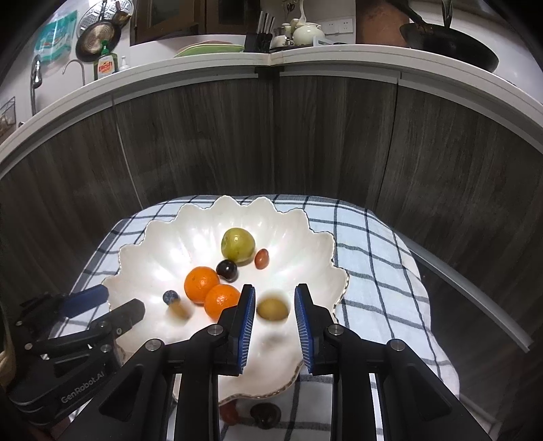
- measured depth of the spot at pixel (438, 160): 27 cm
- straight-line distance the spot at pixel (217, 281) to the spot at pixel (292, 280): 10 cm
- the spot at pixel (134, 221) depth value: 39 cm
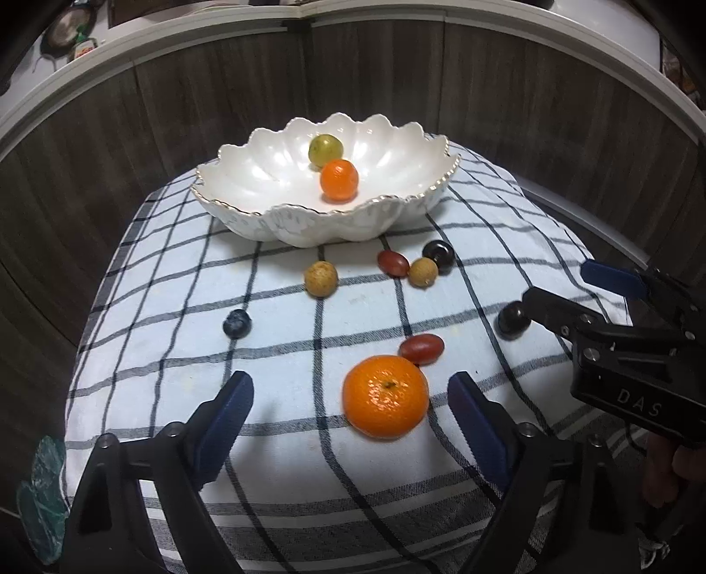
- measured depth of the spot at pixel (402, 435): 13 cm
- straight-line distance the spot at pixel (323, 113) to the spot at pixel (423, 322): 70 cm
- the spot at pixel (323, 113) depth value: 62 cm
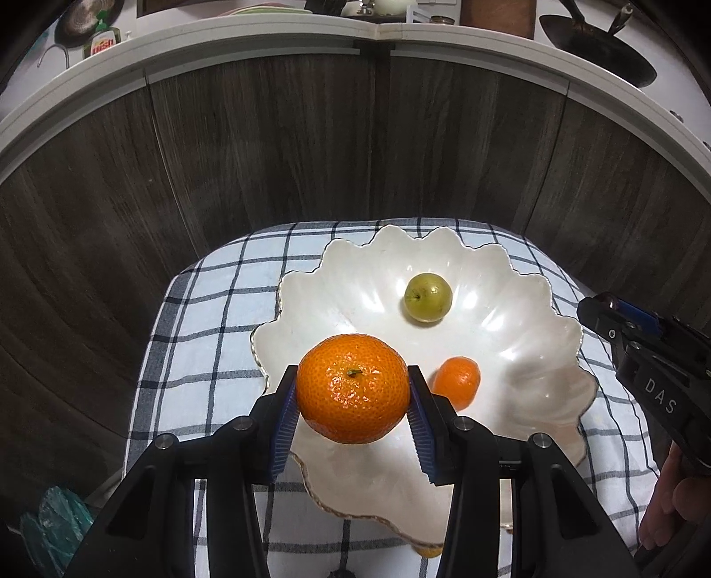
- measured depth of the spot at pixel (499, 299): 26 cm
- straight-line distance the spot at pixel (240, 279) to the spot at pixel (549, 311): 35 cm
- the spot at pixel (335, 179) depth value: 55 cm
